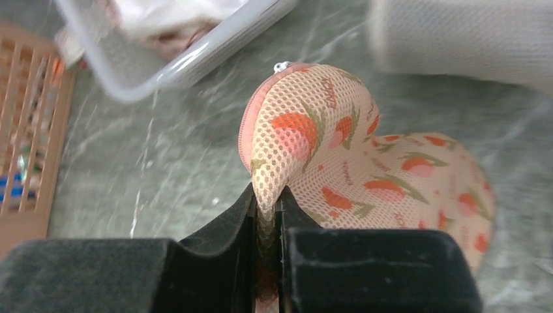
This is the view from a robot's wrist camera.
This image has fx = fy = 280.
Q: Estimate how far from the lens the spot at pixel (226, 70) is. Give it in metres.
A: 0.374m
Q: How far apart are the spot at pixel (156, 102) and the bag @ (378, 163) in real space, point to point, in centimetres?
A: 32.1cm
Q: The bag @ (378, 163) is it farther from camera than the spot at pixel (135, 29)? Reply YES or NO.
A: NO
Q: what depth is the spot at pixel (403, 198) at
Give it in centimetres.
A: 18.2cm
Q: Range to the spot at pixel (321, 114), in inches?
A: 5.5in
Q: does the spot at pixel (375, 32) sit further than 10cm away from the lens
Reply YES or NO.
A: YES
